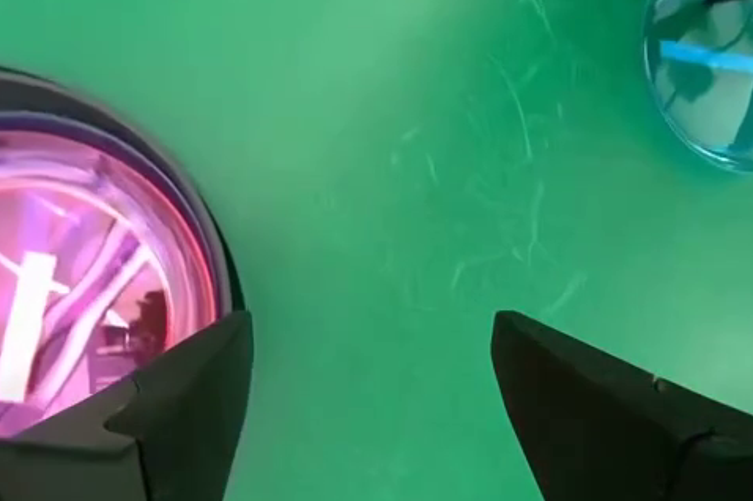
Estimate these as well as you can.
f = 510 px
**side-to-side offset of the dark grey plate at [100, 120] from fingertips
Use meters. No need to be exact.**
left: 0.11

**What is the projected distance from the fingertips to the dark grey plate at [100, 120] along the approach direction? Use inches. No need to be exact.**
5

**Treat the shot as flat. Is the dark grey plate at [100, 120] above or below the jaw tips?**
above

